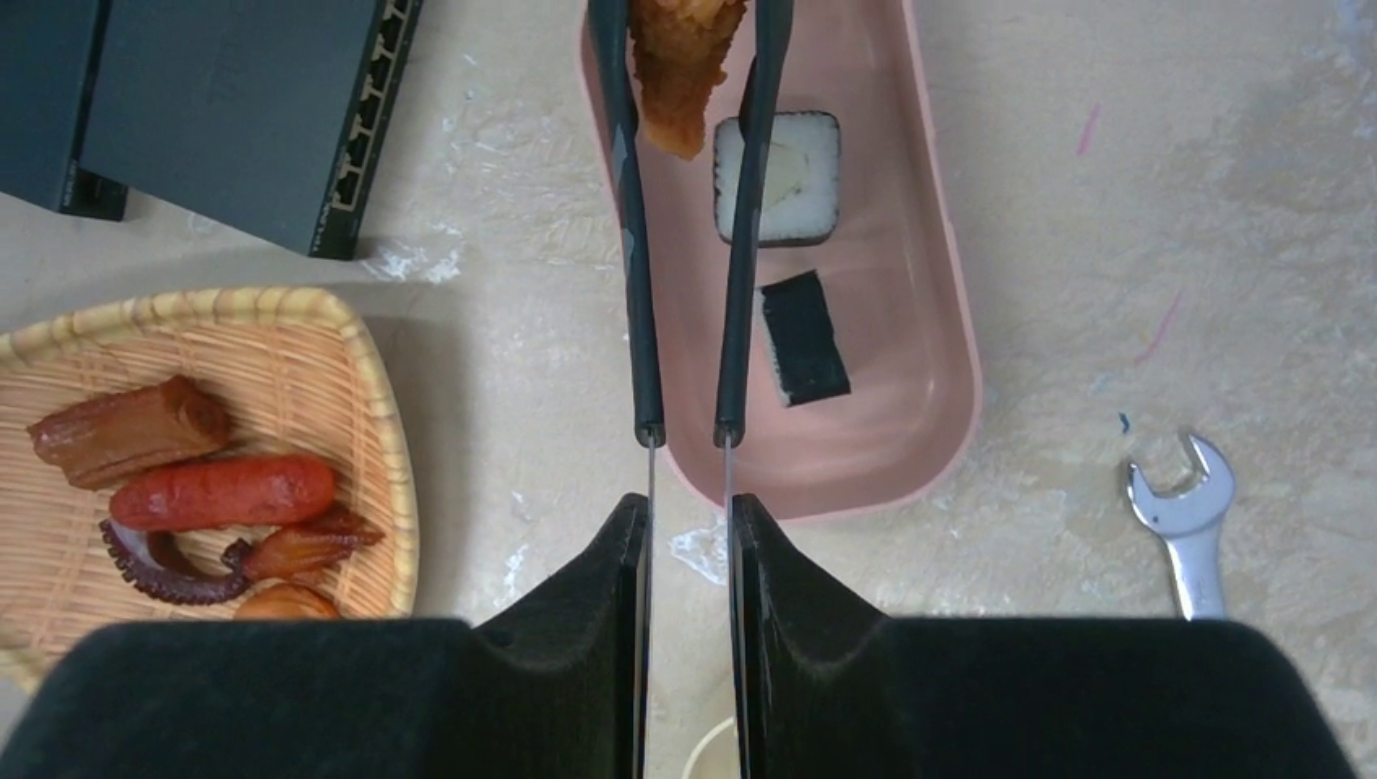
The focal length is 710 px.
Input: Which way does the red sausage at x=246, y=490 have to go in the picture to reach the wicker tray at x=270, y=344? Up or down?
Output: up
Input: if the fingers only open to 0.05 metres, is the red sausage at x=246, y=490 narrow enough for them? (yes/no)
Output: yes
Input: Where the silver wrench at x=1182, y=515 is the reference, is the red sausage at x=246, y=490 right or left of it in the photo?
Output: left
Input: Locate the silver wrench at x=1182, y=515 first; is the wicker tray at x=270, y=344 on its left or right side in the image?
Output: left
